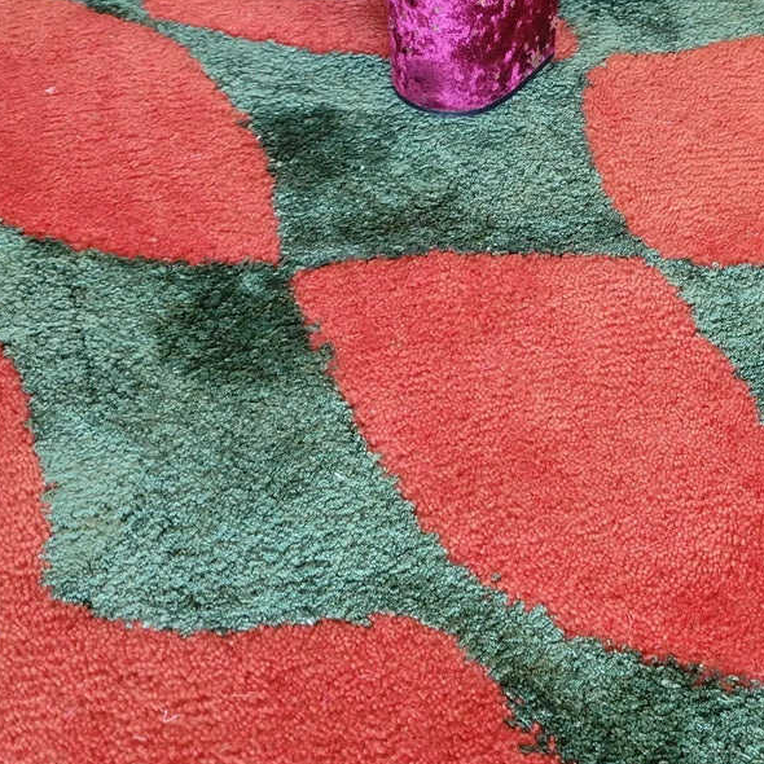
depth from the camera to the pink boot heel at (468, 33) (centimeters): 68
